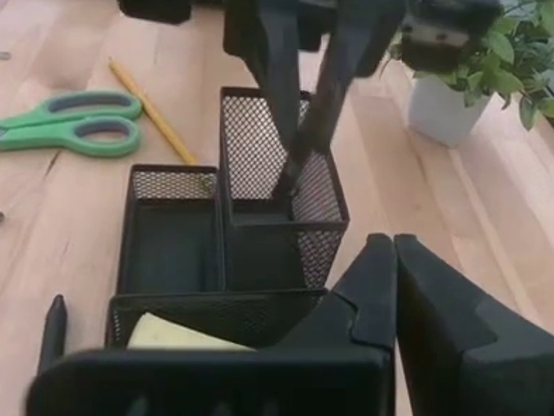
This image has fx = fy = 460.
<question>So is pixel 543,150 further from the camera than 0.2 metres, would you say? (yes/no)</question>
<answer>Yes.</answer>
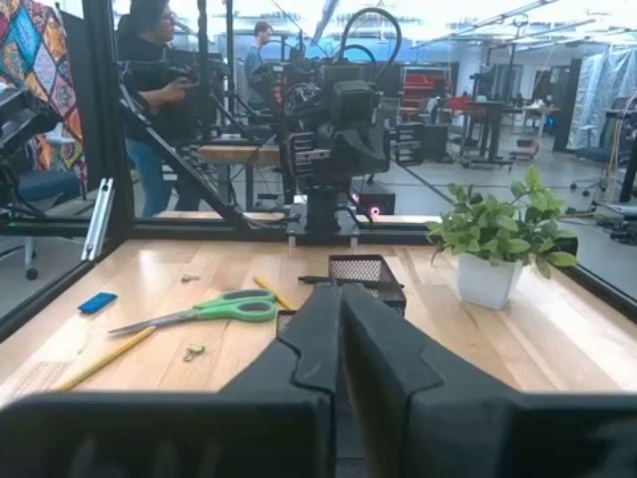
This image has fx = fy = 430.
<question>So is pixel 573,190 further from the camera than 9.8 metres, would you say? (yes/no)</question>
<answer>No.</answer>
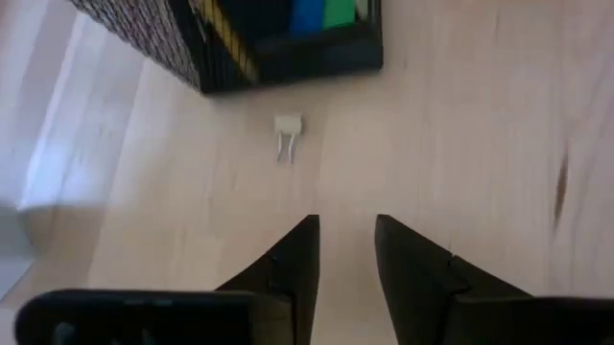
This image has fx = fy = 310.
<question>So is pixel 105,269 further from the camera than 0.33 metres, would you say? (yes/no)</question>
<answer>No.</answer>
